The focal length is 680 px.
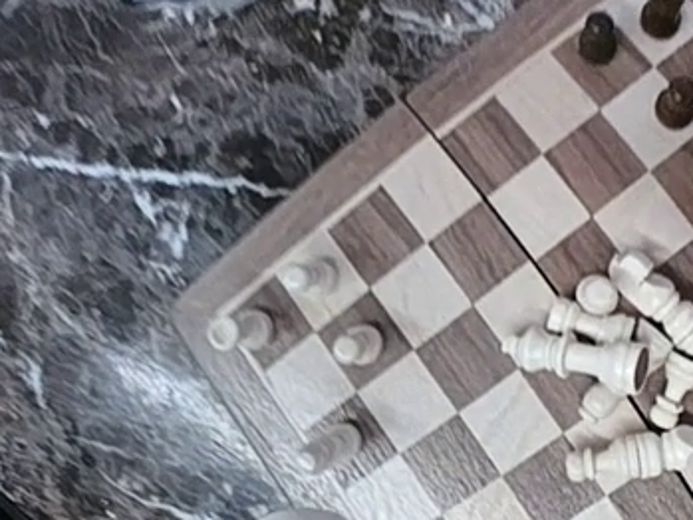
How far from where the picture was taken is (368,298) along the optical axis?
276 mm

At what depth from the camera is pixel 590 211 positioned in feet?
0.822

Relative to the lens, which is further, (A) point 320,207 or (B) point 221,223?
(B) point 221,223

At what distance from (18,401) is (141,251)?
0.413ft

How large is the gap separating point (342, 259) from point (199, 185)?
0.315 ft

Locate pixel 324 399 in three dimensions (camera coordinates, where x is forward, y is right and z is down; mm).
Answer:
(280, -9, 58)

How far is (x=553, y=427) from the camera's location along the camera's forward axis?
24.9 cm

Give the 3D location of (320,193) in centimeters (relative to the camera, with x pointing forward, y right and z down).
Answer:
(28.5, -1.1, -2.8)

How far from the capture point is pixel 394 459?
26.8cm

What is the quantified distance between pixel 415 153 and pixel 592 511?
0.520 feet

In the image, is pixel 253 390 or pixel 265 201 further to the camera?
pixel 265 201

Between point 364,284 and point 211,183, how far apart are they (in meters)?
0.103

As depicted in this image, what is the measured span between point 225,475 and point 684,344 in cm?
21.9

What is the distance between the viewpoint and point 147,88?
34.7cm

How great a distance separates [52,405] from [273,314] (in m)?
0.161

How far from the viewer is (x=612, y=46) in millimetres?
242

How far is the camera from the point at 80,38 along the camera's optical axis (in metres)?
0.366

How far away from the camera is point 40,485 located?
35.6 centimetres

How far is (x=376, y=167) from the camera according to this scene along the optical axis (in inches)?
10.96

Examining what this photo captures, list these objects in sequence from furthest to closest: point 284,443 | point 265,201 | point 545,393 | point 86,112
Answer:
point 86,112
point 265,201
point 284,443
point 545,393

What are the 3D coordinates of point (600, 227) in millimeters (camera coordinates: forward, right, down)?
(249, 97, -14)

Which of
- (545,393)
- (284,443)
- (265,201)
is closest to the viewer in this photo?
(545,393)

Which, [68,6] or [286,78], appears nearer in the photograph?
[286,78]
